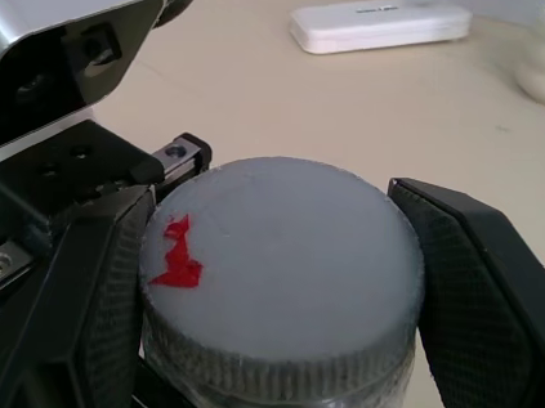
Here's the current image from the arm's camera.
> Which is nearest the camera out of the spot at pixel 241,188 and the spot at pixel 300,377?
The spot at pixel 300,377
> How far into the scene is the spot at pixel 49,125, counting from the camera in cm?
12.9 centimetres
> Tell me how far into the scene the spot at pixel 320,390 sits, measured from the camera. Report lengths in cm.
7.6 centimetres
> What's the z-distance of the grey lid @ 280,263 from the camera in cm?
8.5 centimetres
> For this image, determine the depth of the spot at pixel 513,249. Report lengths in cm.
7.3 centimetres
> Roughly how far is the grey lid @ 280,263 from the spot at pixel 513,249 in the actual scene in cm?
3.4 centimetres
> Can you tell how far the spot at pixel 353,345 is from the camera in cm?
7.6 centimetres
